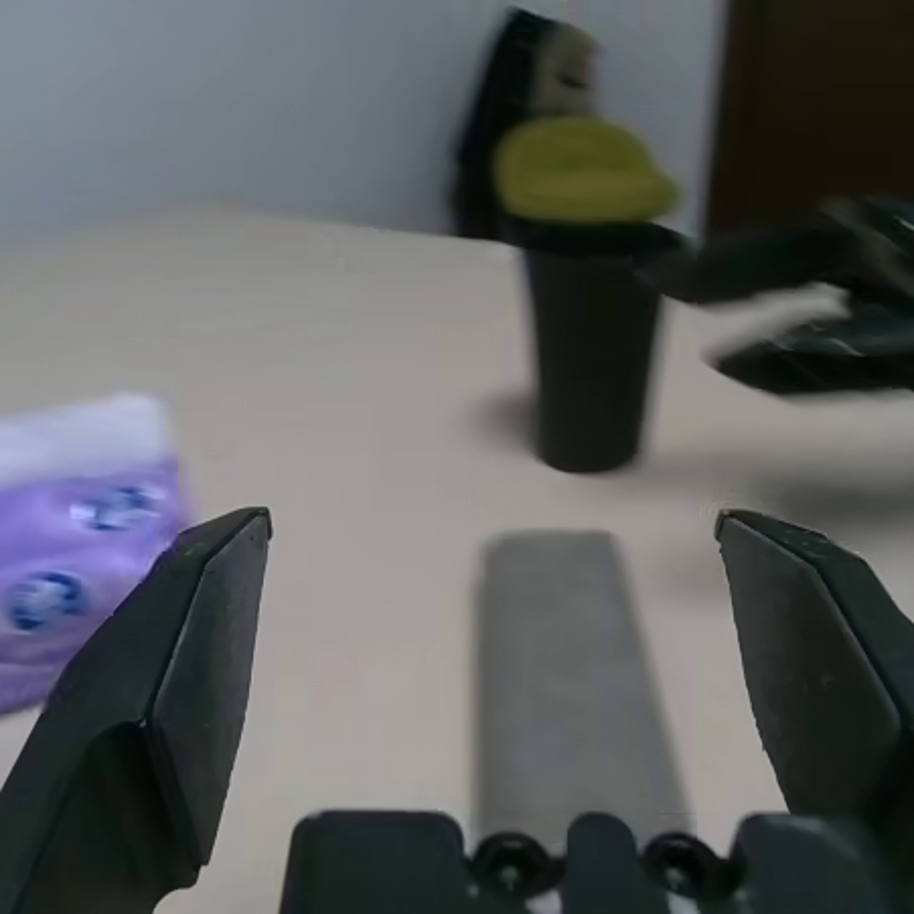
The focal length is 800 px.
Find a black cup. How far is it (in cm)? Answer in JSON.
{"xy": [592, 274], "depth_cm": 35.7}
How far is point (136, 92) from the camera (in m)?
1.426
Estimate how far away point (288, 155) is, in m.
1.717
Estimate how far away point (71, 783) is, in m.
0.070
